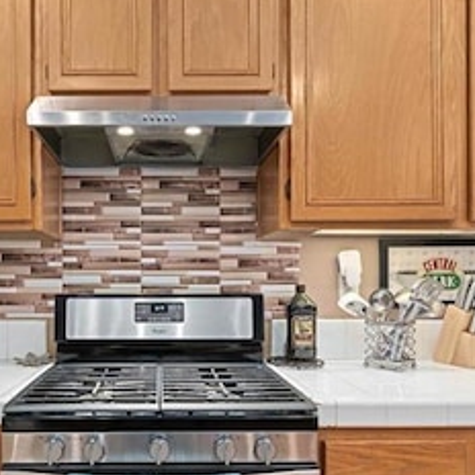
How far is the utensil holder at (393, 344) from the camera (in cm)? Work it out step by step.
Opposite edges: (363, 350), (416, 350)
Real size: about 16.9 cm
Size in the image = 416 - 363 = 53 px
Focal length: about 660 px
Depth = focal length * real size / size in the image = 660 * 16.9 / 53 = 210.5 cm
